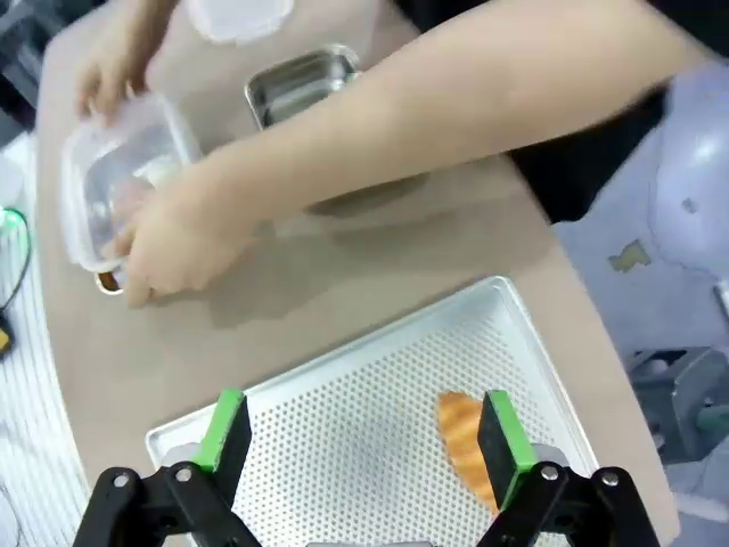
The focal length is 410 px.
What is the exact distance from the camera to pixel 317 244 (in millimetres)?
425

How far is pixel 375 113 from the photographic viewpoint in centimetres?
23.5

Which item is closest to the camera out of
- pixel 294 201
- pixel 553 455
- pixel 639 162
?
pixel 553 455

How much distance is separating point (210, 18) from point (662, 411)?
4.281ft

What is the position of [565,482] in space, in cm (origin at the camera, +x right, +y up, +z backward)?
(4.9, -4.9, -8.5)

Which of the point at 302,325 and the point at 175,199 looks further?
the point at 302,325

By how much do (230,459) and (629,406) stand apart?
16.90 inches

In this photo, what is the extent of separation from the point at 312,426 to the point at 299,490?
6.6cm

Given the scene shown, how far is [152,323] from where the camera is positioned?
40.5 centimetres

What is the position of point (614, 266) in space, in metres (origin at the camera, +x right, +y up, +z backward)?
(0.936, 0.064, -1.355)

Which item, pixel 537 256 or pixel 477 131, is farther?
pixel 537 256

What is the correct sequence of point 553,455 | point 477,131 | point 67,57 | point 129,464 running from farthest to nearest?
point 67,57 > point 129,464 > point 477,131 > point 553,455

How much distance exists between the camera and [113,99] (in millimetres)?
348

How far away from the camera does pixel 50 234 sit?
0.44 metres

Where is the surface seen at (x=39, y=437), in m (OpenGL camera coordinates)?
(-0.541, -0.255, -0.491)

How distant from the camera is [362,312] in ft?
1.33

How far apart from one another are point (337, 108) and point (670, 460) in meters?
1.20

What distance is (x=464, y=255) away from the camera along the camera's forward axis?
1.377 feet

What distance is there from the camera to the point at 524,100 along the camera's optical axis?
0.22 meters

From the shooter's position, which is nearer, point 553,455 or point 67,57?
point 553,455

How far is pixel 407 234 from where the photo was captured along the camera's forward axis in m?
0.43

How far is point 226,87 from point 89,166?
0.21 metres

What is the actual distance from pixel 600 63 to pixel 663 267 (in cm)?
156.3
